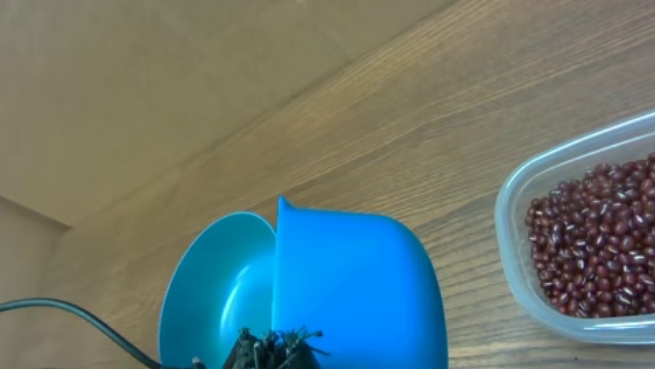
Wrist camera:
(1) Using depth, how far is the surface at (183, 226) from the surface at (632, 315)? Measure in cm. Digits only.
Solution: 56.8
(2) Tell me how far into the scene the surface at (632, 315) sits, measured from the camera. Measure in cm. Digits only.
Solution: 24.7
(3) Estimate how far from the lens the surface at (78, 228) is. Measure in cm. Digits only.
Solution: 95.6
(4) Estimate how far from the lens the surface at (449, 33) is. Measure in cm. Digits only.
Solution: 49.9
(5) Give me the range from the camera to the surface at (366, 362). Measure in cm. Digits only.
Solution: 10.0
